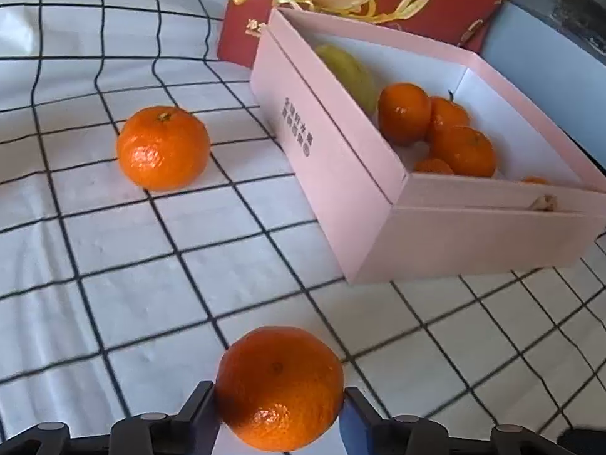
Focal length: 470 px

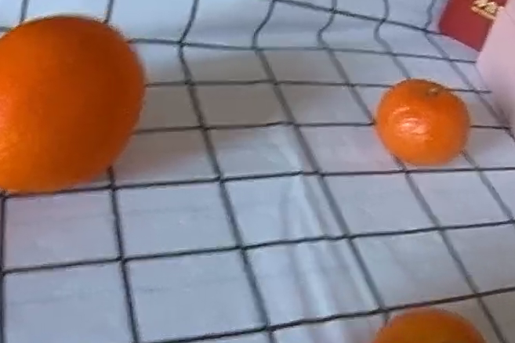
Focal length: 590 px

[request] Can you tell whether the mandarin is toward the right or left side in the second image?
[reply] right
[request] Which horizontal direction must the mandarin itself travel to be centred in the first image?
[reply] right
